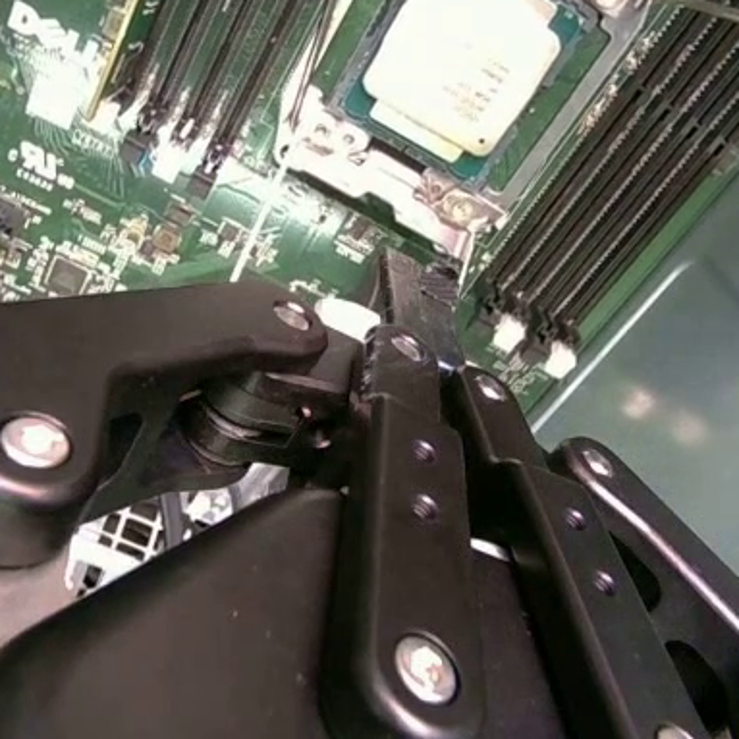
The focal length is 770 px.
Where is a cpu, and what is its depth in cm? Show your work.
Position in the image: (467, 53)
Endpoints: (398, 16), (530, 97)
Apparent span = sqrt((530 - 398)^2 + (97 - 16)^2) = 155 px
True span: about 4.2 cm
Distance from the camera = focal length * true span / apparent span = 770 * 4.2 / 155 = 20.9 cm
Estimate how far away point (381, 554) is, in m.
0.074
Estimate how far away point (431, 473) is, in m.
0.091
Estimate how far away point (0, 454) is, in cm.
6.6
